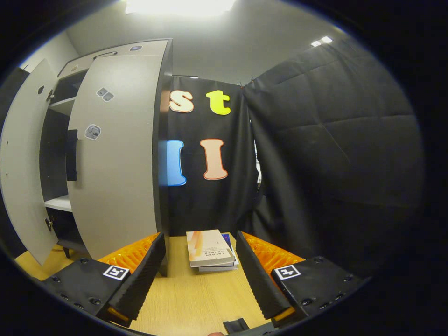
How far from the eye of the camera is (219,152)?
1.05 meters

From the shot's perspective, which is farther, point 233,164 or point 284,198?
point 233,164

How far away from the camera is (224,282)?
16.96 inches

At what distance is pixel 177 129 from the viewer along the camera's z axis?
0.94 metres

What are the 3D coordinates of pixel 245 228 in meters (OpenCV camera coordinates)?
(0.181, 0.531, 1.073)

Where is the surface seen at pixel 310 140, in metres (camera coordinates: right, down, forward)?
(0.458, -0.160, 0.673)

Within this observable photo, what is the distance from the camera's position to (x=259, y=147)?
109.2 cm

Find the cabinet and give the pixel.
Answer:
(62,140)

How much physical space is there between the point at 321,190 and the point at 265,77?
1000 millimetres

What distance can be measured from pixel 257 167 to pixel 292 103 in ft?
1.96

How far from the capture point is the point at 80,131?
0.27m

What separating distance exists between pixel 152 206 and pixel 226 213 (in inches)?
29.01

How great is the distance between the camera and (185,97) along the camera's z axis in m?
1.00

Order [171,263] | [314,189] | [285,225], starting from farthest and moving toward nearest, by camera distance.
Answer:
[285,225] → [314,189] → [171,263]

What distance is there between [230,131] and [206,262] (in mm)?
992

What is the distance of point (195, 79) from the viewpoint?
3.583 ft

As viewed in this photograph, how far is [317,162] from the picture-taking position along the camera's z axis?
64.3 cm

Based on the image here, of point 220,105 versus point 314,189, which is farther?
point 220,105
